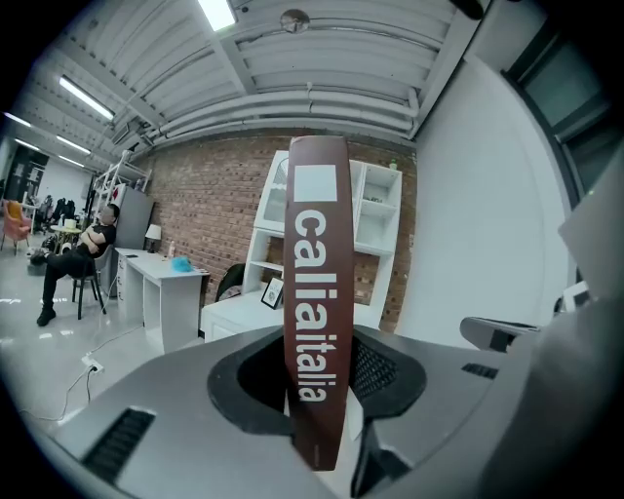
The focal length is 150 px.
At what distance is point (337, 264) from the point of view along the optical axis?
81 millimetres

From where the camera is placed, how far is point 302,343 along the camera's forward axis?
0.077m

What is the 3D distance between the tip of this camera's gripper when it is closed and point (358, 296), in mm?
1224

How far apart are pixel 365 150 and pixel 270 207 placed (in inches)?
45.17

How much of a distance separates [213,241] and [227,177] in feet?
2.422

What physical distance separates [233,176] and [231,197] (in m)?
0.256

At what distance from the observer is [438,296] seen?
0.757m

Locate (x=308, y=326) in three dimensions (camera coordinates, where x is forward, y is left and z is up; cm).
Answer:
(7.8, 0.2, -4.3)

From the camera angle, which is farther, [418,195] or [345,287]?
[418,195]

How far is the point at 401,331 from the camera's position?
3.475ft

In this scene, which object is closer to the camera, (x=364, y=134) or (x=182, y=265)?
(x=182, y=265)

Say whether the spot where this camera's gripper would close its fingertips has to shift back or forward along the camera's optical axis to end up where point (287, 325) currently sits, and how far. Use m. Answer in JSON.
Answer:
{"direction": "back", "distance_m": 0.031}

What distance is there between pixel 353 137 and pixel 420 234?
3.964 ft

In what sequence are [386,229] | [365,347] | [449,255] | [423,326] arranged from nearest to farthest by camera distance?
[365,347]
[449,255]
[423,326]
[386,229]

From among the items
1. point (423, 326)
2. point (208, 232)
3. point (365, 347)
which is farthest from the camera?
point (208, 232)

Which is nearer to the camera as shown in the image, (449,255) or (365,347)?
(365,347)

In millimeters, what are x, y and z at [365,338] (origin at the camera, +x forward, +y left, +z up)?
(77, -31, -52)

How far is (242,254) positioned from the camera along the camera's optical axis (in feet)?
4.432

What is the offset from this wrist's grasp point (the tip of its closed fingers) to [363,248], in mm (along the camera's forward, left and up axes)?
(840, -326, 71)

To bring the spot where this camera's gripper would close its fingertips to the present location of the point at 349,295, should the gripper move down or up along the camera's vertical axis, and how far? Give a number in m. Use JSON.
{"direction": "up", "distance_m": 0.028}

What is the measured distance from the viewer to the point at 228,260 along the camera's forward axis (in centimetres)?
136.2

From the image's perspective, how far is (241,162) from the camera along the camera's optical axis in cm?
144.1

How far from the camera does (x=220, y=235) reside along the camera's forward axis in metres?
1.393

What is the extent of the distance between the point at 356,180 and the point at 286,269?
1256mm

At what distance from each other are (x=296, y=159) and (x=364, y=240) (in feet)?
3.836

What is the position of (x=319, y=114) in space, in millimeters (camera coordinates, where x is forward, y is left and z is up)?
(1203, -66, 1415)

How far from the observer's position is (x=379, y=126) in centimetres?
114.1
